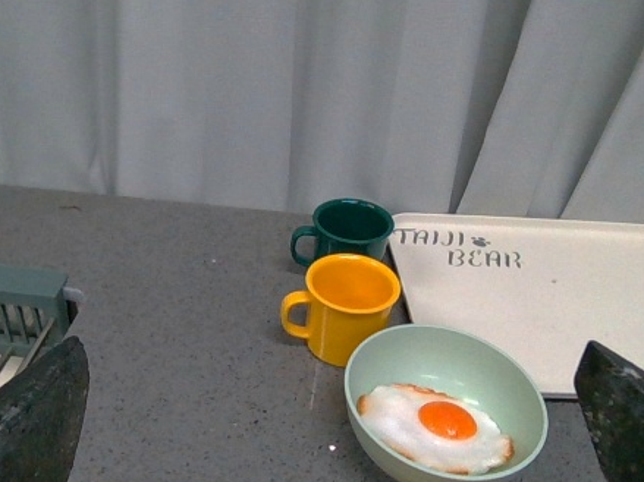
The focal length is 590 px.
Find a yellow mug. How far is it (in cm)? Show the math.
Pixel: (351, 295)
Edge pixels: (307, 344), (377, 261)
Size in pixels = √((377 - 307)² + (344 - 261)²) = 109 px
Real size ≈ 9.1 cm
Distance from the camera = focal length · real size / size in pixels = 590 · 9.1 / 109 = 49.3 cm
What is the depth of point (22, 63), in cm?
62.5
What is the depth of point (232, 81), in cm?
61.9
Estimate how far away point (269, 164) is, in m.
0.670
